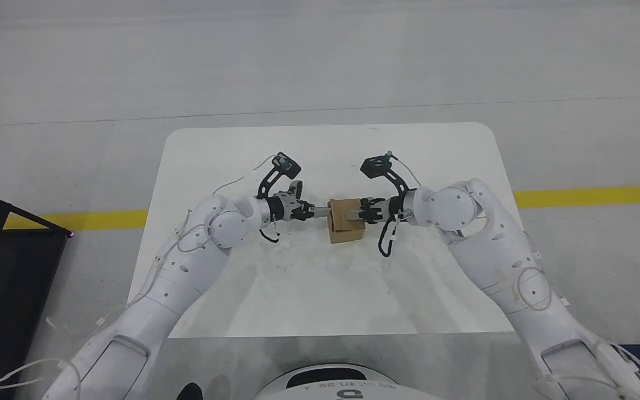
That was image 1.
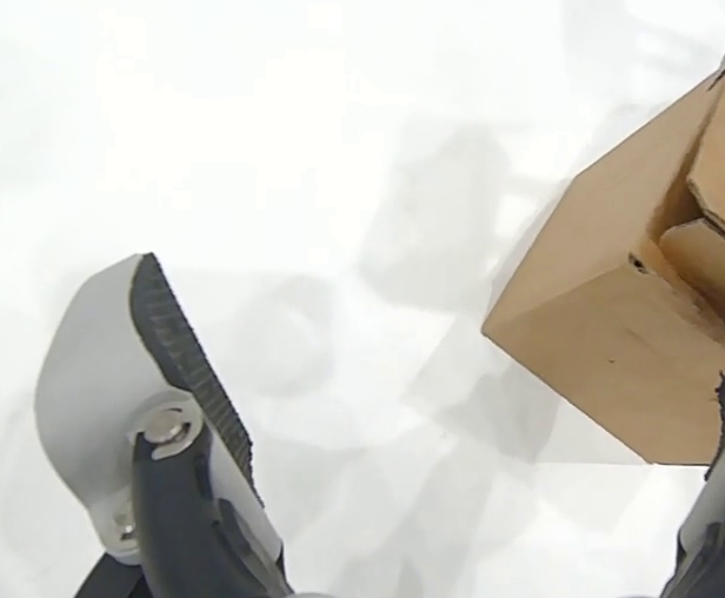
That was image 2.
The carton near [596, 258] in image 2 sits 14 centimetres from the camera.
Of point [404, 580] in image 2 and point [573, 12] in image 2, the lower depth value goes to point [404, 580] in image 2.
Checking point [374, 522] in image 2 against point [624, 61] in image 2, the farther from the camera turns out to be point [624, 61] in image 2.
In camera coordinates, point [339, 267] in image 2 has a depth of 18 centimetres.
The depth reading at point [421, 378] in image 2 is 18 centimetres.
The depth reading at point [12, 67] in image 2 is 17 centimetres.
